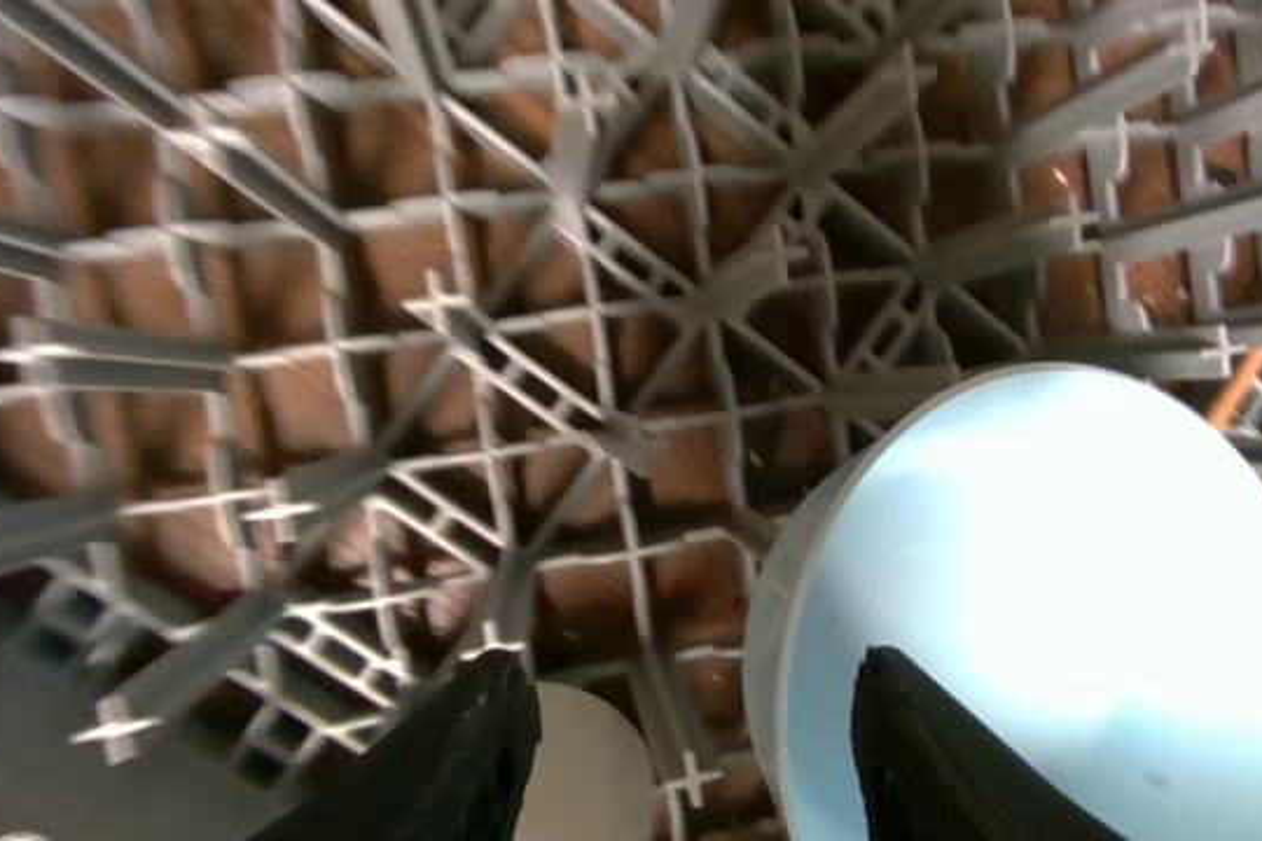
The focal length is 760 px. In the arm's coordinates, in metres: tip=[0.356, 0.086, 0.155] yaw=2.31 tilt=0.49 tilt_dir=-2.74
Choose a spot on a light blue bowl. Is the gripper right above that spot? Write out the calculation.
Light blue bowl: at (1045, 545)
Going straight down, the gripper lands at: (594, 528)
Error right in the image ≈ 0.099 m
Error up in the image ≈ 0.006 m (measured in the arm's xy plane; from this camera angle, the point appears below the landing spot)
Image right, in the arm's axes = (cos(yaw), sin(yaw)) = (cos(2.31), sin(2.31)) = (-0.674, 0.739)
Image up, in the arm's axes = (-sin(yaw), cos(yaw)) = (-0.739, -0.674)
Move = error right × image right + error up × image up = 0.099 × (-0.674, 0.739) + 0.006 × (-0.739, -0.674) = (-0.071, 0.069) m
Target = tip + move = (0.356, 0.086) + (-0.071, 0.069) = (0.285, 0.155) m
Distance to move = √((-0.071)² + 0.069²) = 0.099 m
Lined up (within 0.02 m)? 0.099 ≥ 0.02, so no
